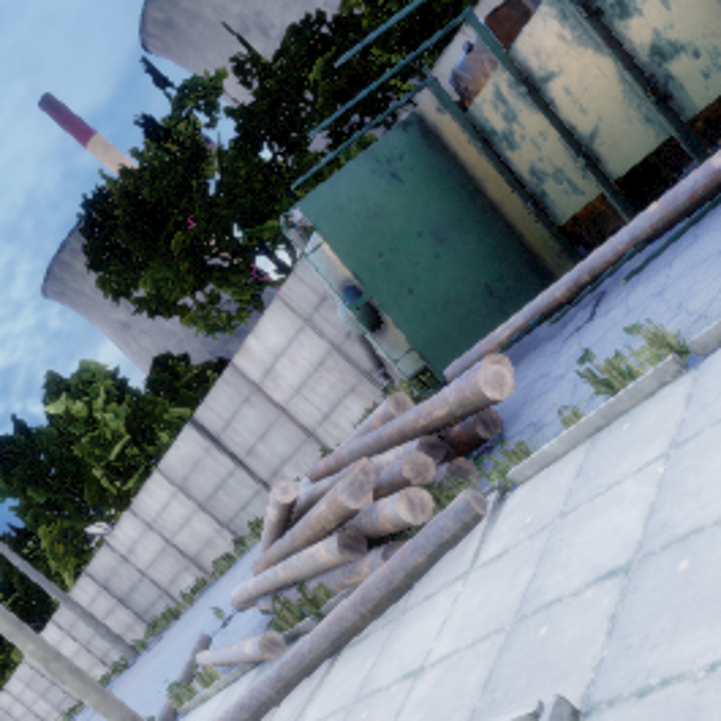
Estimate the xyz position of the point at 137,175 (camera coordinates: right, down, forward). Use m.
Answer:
(-6.91, -5.43, 27.02)

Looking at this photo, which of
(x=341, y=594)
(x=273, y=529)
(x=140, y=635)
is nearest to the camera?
(x=341, y=594)

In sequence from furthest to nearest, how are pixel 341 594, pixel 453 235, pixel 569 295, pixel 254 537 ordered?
1. pixel 254 537
2. pixel 453 235
3. pixel 569 295
4. pixel 341 594

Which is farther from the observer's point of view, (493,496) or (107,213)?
(107,213)

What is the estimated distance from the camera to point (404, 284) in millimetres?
12951

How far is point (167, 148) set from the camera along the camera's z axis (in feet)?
81.3

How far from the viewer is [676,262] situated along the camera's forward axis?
874 cm

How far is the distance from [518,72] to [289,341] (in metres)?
11.2

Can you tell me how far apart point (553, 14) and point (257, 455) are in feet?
52.8

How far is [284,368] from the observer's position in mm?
21977

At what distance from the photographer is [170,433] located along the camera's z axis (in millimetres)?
30260

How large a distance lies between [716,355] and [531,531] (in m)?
1.68

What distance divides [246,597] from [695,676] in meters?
10.1

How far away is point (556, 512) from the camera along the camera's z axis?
6198 mm

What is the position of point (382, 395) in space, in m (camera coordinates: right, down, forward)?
(0.41, 0.96, 20.59)

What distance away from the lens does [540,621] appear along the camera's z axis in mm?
5028

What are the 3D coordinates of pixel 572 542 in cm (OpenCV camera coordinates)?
(131, 118, 554)

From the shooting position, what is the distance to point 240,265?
2470 cm

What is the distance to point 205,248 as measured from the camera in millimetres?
22807

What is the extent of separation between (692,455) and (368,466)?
15.6ft

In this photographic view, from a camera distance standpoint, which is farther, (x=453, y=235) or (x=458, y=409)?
(x=453, y=235)

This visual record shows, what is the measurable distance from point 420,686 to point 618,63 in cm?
699

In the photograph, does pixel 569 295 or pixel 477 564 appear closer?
pixel 477 564
